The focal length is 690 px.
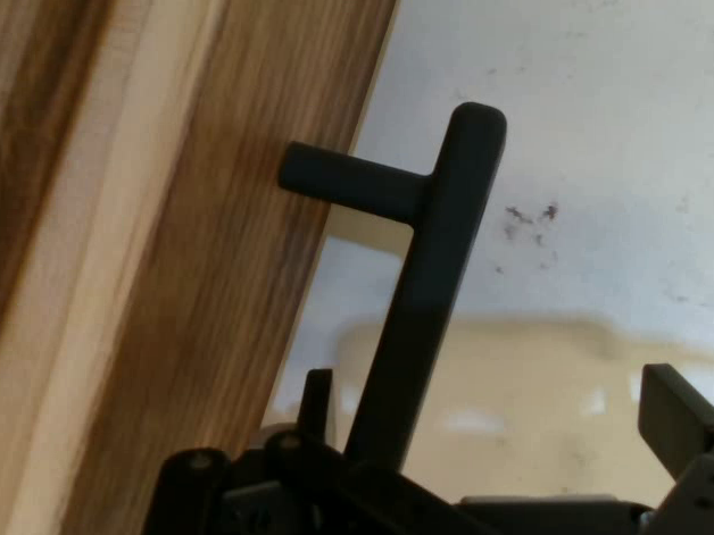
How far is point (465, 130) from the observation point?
17.3 cm

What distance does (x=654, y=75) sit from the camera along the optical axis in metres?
0.232

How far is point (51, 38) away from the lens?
0.132 meters

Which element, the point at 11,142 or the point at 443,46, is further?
the point at 443,46

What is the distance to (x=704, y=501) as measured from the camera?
104mm

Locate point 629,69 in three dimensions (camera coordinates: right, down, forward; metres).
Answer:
(0.092, -0.067, 0.235)

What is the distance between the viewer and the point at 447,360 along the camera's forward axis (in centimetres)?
24.0

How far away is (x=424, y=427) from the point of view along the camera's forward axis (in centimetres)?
23.9

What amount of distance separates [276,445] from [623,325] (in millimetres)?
145

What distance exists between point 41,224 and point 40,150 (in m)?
0.014

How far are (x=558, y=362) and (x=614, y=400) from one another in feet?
0.068

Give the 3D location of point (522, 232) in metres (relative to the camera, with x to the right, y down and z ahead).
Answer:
(0.057, -0.012, 0.238)

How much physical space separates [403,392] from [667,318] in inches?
4.06

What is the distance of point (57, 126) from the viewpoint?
0.136 metres

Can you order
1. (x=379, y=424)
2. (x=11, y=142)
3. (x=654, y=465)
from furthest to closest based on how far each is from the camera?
(x=654, y=465)
(x=379, y=424)
(x=11, y=142)

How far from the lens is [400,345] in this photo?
0.572ft

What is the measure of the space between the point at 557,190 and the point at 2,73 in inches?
6.80

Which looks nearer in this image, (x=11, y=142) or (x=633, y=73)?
(x=11, y=142)

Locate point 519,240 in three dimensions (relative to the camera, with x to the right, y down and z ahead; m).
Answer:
(0.056, -0.009, 0.238)

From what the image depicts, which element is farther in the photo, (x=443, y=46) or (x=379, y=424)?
(x=443, y=46)

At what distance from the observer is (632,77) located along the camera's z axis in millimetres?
234

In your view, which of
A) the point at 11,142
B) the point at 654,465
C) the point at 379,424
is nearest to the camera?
the point at 11,142

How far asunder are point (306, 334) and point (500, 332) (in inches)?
2.78
